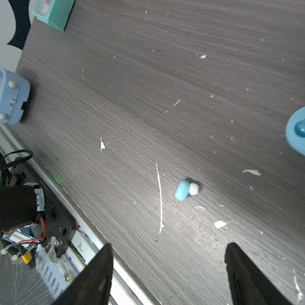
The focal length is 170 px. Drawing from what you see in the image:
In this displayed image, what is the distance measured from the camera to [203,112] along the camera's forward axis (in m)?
0.190

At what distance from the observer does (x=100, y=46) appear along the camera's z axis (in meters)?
0.287

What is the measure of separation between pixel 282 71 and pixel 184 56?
0.110 metres

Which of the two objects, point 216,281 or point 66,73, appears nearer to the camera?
point 216,281

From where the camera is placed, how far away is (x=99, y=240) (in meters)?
0.254

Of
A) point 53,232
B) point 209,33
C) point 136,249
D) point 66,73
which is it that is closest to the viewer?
point 209,33

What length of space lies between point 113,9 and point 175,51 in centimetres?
14.2

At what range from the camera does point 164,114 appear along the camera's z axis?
8.53 inches

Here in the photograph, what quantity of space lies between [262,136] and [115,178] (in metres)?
0.191

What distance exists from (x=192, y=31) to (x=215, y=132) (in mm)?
122

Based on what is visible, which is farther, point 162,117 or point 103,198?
point 103,198

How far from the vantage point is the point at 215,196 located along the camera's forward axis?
0.578ft

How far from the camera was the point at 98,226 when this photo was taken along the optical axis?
10.13 inches

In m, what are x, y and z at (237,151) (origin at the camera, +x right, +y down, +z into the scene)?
(0.089, -0.001, 0.168)

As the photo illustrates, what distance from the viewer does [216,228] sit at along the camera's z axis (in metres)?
0.173

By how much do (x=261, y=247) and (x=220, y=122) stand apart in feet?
0.404

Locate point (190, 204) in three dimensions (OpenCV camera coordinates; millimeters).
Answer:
(43, 56, 190)

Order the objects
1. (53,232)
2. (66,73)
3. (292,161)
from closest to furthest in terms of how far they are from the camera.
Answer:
(292,161) → (53,232) → (66,73)

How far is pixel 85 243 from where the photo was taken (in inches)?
10.46

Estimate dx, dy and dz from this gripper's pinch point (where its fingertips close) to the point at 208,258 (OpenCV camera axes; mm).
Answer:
(50, 55, 81)

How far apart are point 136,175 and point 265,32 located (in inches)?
8.26

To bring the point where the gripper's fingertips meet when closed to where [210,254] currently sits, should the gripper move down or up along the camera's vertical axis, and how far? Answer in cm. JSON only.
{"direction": "down", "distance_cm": 5.0}

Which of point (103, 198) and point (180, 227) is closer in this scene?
point (180, 227)

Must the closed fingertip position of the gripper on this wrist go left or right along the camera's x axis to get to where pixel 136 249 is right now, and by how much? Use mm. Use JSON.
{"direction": "left", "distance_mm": 29}

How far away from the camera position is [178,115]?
0.206 meters

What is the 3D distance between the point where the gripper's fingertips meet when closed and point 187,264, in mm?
117

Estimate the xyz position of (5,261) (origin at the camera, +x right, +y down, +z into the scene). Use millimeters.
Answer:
(-283, 200, 364)
